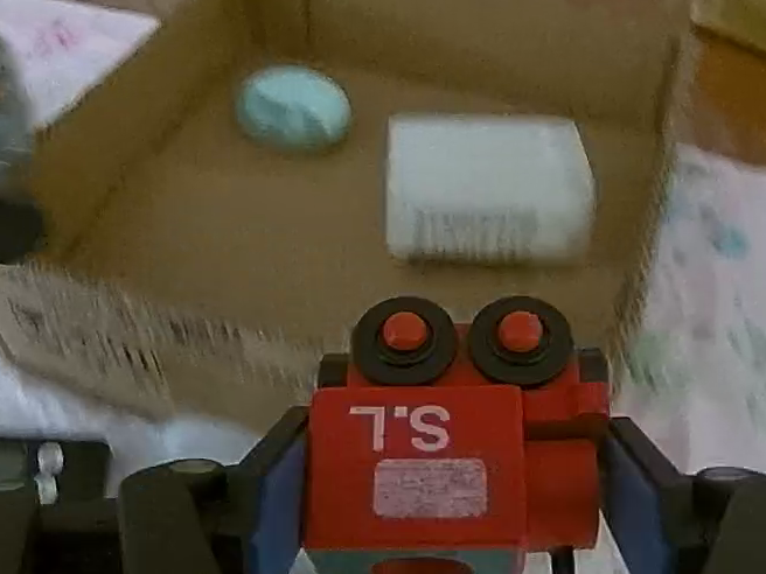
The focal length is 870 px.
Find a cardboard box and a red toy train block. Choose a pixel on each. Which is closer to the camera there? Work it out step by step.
Cardboard box: pixel (202, 265), depth ≈ 36.6 cm
Red toy train block: pixel (448, 439), depth ≈ 12.6 cm
Comparison: 12.6 < 36.6
Closer to the camera: red toy train block
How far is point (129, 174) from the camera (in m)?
0.40
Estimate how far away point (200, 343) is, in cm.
27.1
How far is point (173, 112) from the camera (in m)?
0.43
